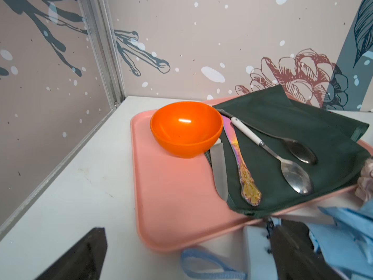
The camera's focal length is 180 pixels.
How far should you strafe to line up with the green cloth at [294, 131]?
19.0 cm to the right
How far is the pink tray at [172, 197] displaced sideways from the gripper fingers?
2.3 cm to the left
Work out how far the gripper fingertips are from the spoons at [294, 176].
21.7 cm
